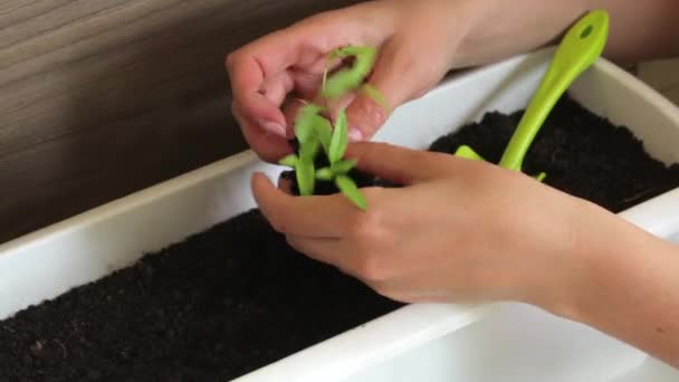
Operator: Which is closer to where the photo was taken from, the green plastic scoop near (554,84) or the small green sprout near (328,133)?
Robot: The small green sprout
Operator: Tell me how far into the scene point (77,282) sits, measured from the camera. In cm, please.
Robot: 70.8 centimeters
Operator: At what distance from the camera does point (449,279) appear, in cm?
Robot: 59.4 centimeters
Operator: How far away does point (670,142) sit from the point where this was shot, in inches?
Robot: 28.5 inches
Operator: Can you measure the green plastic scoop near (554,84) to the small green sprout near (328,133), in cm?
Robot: 19.4 centimeters
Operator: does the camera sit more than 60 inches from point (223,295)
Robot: Nope
